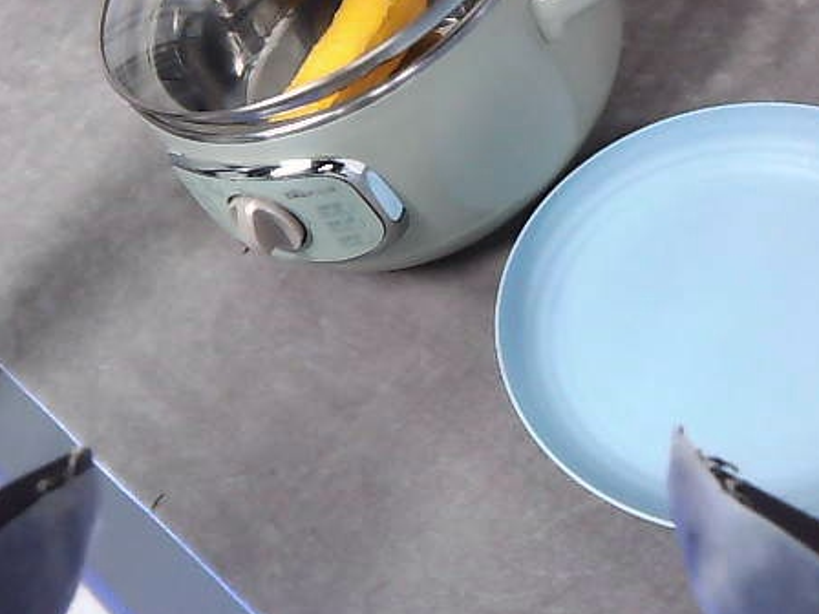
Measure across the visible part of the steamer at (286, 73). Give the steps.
Real span ≈ 25.0 cm
Edge pixels: (105, 73), (615, 73)
Apparent span = 615 − 105 = 510 px
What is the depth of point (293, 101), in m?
0.339
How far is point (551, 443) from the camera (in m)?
0.356
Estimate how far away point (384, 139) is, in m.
0.346
